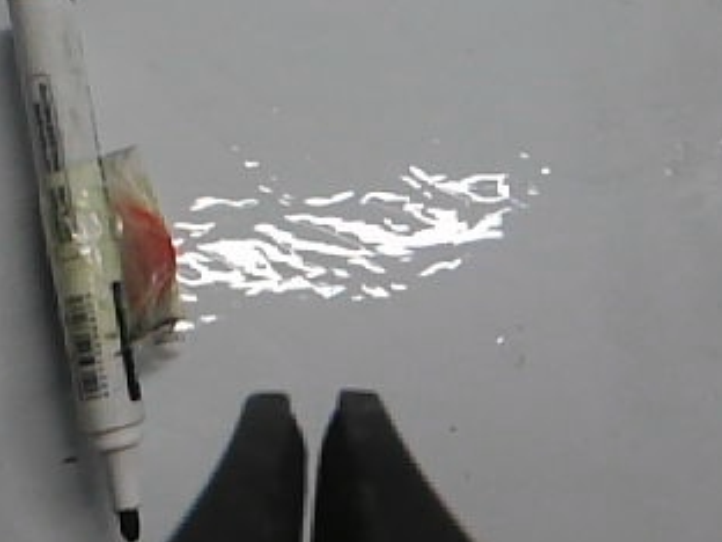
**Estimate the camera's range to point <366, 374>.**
12 inches.

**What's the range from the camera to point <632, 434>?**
13 inches.

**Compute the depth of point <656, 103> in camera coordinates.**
13 inches.

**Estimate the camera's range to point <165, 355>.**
11 inches.

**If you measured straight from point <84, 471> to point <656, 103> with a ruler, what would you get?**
7 inches.

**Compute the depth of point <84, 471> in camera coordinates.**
11 inches.

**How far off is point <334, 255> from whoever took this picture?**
12 inches.

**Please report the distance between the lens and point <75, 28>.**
10 inches.

